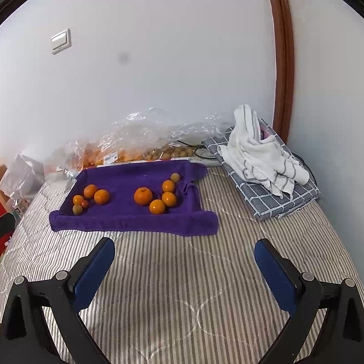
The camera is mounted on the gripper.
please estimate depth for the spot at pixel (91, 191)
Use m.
0.416
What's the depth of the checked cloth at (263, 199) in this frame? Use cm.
34.7
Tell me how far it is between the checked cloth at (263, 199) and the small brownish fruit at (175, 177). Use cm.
22.3
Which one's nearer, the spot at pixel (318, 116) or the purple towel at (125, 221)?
purple towel at (125, 221)
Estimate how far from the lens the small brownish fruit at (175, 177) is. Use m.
0.442
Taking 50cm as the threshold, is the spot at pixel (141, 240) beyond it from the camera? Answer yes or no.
no
